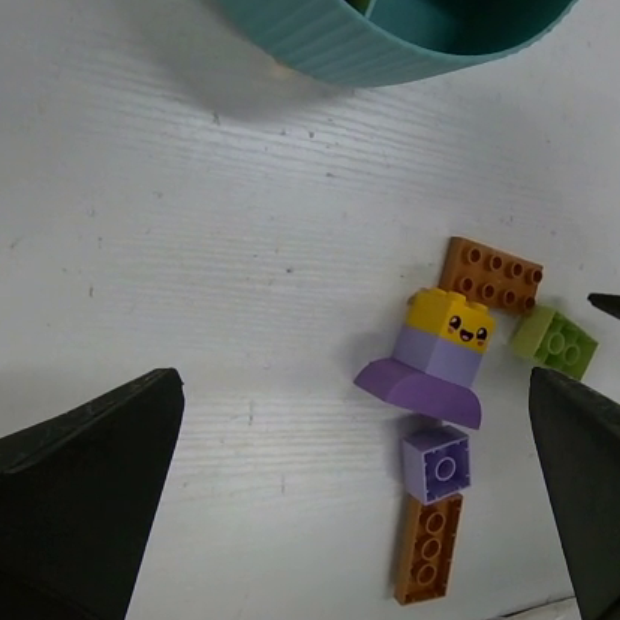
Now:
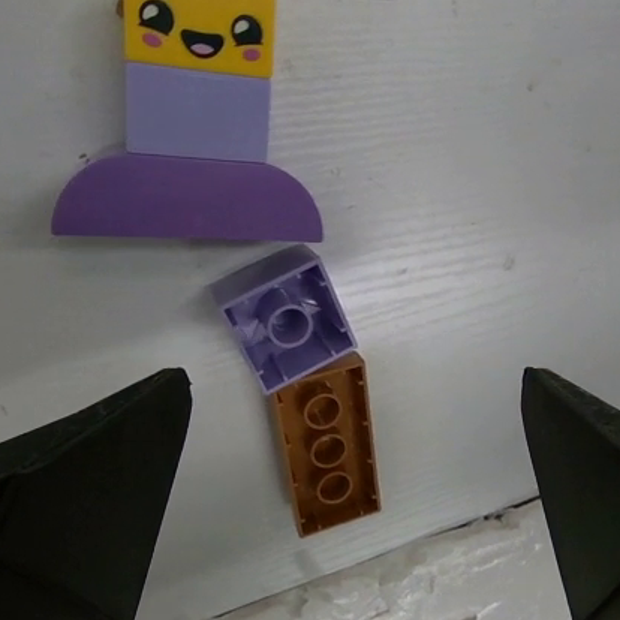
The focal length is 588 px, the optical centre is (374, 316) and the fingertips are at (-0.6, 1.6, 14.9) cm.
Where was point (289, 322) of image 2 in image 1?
[444, 466]
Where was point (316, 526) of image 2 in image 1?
[411, 599]
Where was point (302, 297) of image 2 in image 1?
[454, 454]
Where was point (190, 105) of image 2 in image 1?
[452, 359]
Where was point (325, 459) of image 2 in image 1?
[427, 553]
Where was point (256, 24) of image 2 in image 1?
[485, 332]
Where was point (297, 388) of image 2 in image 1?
[431, 505]
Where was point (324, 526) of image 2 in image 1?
[415, 600]
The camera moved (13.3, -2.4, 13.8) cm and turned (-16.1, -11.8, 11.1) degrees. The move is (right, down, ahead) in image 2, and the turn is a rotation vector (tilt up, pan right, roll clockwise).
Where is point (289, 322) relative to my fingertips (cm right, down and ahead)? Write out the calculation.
Match in image 1: (444, 466)
Lens distortion: small
With the camera's turn undone = (444, 466) rotated by (16.1, 11.8, -11.1) degrees = (581, 273)
Disparity in x = 581 - 289 = 292 px
Pixels from centre = 581 - 374 = 207 px
Depth = (focal length * move right - pixels from centre * move ahead) / disparity = (588 * 13.3 - 207 * 13.8) / 292 = (7820.4 - 2856.6) / 292 = 4963.8 / 292 = 17.0 cm
Right of the camera = (x - centre x) * depth / focal length = (289 - 374) * 17.0 / 588 = -2.5 cm
Down from the camera = (y - centre y) * depth / focal length = (322 - 316) * 17.0 / 588 = 0.2 cm
From the fingertips = (right, down, depth) - fingertips = (-2.5, 0.2, 17.0) - (-0.6, 1.6, 14.9) = (-1.9, -1.4, 2.1) cm
Is that point where the fingertips would close? no
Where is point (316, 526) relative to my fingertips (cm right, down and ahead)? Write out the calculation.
Match in image 1: (411, 599)
Lens distortion: small
With the camera's turn undone = (411, 599) rotated by (16.1, 11.8, -11.1) degrees = (564, 400)
Disparity in x = 564 - 316 = 248 px
Pixels from centre = 564 - 374 = 190 px
Depth = (focal length * move right - pixels from centre * move ahead) / disparity = (588 * 13.3 - 190 * 13.8) / 248 = (7820.4 - 2622) / 248 = 5198.4 / 248 = 21.0 cm
Right of the camera = (x - centre x) * depth / focal length = (316 - 374) * 21.0 / 588 = -2.1 cm
Down from the camera = (y - centre y) * depth / focal length = (526 - 316) * 21.0 / 588 = 7.5 cm
From the fingertips = (right, down, depth) - fingertips = (-2.1, 7.5, 21.0) - (-0.6, 1.6, 14.9) = (-1.5, 5.9, 6.1) cm
Is that point where the fingertips would close? no
